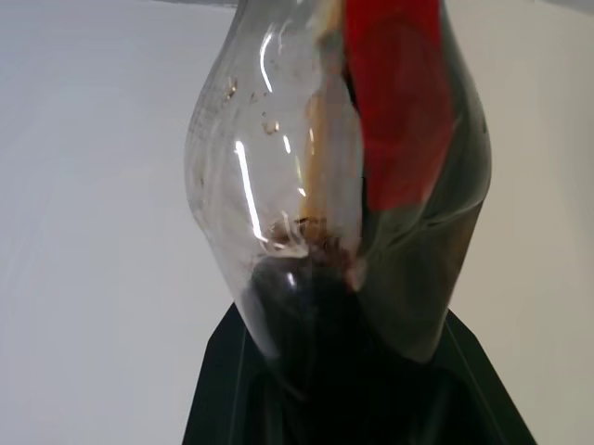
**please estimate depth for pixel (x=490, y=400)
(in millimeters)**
Estimated at 61 millimeters.

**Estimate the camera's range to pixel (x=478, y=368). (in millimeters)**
Looks like 66 millimeters.

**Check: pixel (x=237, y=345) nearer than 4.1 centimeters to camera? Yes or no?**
no

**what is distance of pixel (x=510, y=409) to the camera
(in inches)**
That's 2.4 inches.

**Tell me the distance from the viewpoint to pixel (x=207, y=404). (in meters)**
I'd say 0.058 meters.

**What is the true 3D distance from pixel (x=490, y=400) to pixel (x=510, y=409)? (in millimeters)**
Around 3 millimeters, point to point.

